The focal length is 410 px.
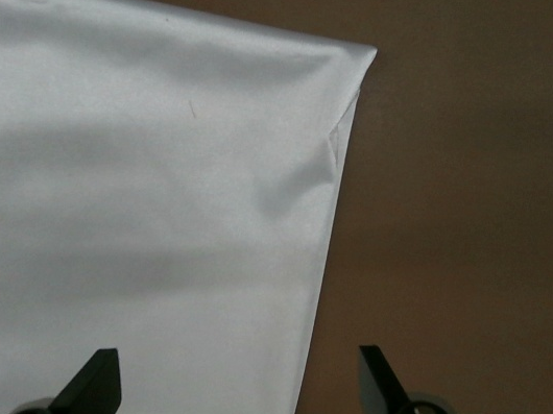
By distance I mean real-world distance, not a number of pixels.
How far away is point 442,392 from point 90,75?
14.65 inches

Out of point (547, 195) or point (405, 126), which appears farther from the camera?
point (547, 195)

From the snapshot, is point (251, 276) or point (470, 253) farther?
point (470, 253)

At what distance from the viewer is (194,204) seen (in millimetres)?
284

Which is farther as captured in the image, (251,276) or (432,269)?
(432,269)

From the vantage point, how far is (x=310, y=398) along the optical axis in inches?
13.06

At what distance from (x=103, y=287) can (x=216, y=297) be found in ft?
0.266

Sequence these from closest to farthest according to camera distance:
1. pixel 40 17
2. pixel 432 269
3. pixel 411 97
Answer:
pixel 40 17, pixel 411 97, pixel 432 269

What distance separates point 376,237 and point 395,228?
0.66 inches

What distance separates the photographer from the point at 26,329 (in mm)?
283

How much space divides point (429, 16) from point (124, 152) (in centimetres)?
23.4

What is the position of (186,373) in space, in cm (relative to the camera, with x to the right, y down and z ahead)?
(-6.9, 12.7, 30.6)

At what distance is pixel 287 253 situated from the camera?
300mm

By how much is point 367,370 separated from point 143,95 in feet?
0.715

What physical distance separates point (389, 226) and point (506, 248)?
0.104 meters

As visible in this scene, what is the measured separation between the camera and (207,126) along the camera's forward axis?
0.274 metres

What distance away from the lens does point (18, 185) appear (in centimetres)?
26.5

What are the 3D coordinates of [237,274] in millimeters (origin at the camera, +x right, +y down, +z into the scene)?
(-29, 50, 298)

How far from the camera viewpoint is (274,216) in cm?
29.3

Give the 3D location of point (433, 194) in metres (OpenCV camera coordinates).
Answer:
(0.121, -0.010, 0.313)

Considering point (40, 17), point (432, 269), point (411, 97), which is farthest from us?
point (432, 269)

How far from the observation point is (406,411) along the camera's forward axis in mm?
107

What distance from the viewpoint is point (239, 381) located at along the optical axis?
31.3 centimetres
